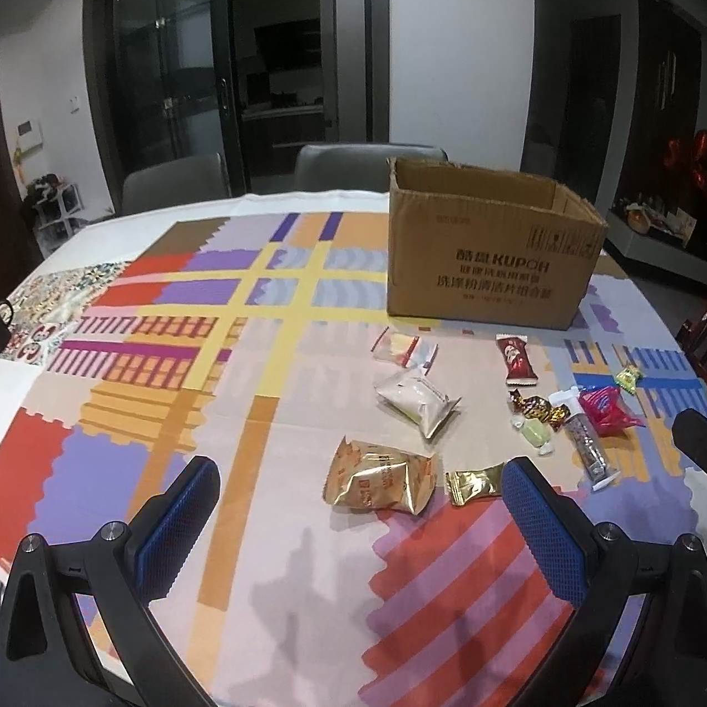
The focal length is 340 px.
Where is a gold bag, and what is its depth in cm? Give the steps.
Position in the image: (380, 475)
Edges: (328, 470), (434, 489)
Span in pixels = √((434 - 328)² + (489 - 470)²) = 108 px
Actual span ≈ 7.4 cm
Distance from the camera = focal length · actual span / span in pixels = 340 · 7.4 / 108 = 23.3 cm
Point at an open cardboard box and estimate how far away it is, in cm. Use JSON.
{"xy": [492, 257], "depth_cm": 31.1}
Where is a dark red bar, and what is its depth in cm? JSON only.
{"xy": [516, 361], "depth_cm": 31.4}
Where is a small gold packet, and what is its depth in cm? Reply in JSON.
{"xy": [475, 484], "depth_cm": 23.6}
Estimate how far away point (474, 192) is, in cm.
39.0
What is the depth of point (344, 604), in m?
0.19
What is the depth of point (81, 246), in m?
0.66
